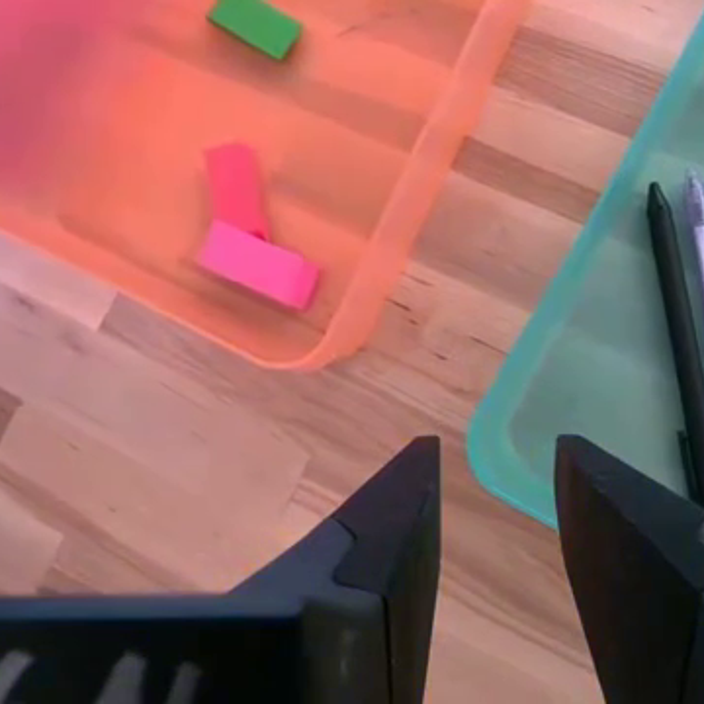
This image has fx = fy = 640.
**What's the actual width across the pink-red eraser located at 239,257 in metres? Tell me briefly.**
Close to 0.021 m.

**How far does the pink-red eraser located at 239,257 extend at its longest in metres? Tell me briefly.**
It measures roughly 0.052 m.

**Please determine how far apart the pink-red eraser located at 239,257 and the orange bin located at 90,90 are. In metres, please. Tell me briefly.**
Estimated: 0.126 m.

